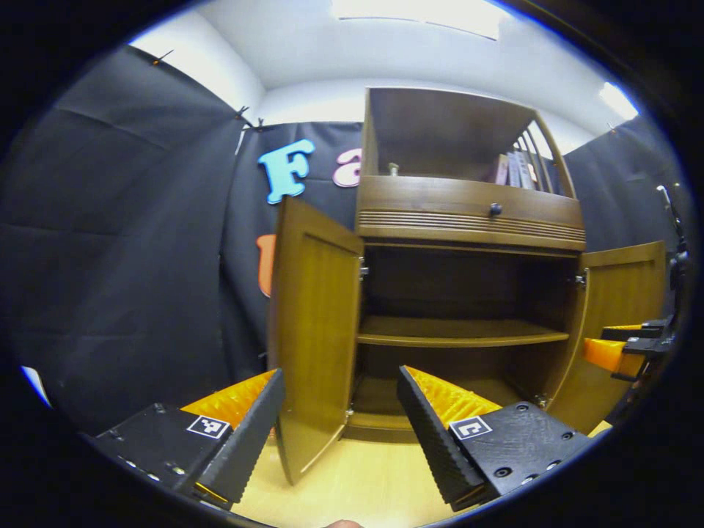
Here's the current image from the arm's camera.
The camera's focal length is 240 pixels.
**distance from camera to the point at (160, 252), in cm? Answer in JSON.**
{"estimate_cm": 56.0}

**Give the pixel coordinates of the inner shelf. Answer in JSON.**
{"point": [455, 331]}

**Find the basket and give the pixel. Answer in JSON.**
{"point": null}

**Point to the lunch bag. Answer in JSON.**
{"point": null}

**need distance the point at (458, 148) to the point at (514, 303)
Report lengths in cm. Answer in JSON.**
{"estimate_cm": 66.5}

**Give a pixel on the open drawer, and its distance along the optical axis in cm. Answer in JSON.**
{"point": null, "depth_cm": null}

